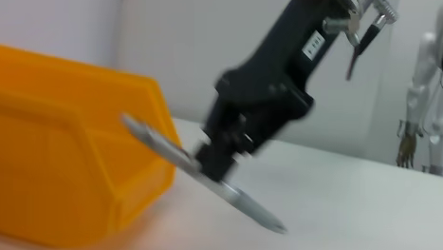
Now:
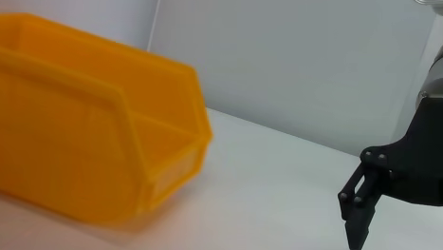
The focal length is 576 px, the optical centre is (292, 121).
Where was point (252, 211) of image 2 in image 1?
[231, 219]
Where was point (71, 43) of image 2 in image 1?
[28, 68]
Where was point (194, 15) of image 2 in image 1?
[158, 28]
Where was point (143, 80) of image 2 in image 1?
[105, 98]
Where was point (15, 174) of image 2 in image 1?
out of view
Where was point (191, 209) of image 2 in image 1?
[167, 223]
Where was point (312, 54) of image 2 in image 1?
hidden
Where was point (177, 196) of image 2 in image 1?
[153, 212]
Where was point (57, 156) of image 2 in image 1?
[20, 184]
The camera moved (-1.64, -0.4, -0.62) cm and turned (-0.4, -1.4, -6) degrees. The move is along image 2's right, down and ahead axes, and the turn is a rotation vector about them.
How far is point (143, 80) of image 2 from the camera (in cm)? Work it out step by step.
In image 1: (105, 98)
Lens distortion: small
With the camera's turn undone = (105, 98) rotated by (0.4, 1.4, 6) degrees = (124, 76)
Parallax in x = 124 − 143 = -19 px
Pixels from centre = 124 − 292 = -168 px
Depth = (focal length × move right − pixels from centre × move ahead) ÷ parallax = (576 × (-1.64) − (-168) × (-0.62)) ÷ (-19) = (-944.64 − 104.16) ÷ (-19) = -1048.8 ÷ (-19) = 55.2 cm
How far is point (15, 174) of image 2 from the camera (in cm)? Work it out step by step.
In image 1: out of view, so can't triangulate
Depth ≈ 46.4 cm
